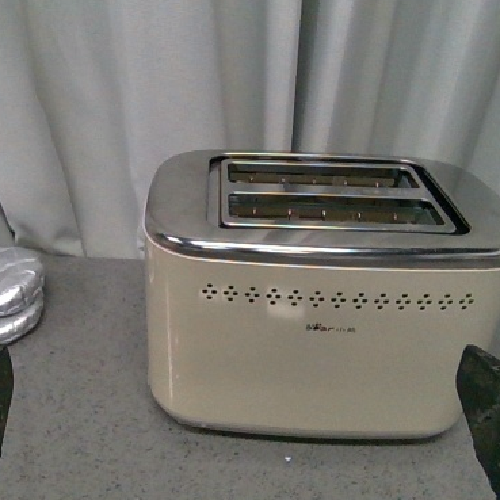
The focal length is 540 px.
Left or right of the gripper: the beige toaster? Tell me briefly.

Right, that's it.

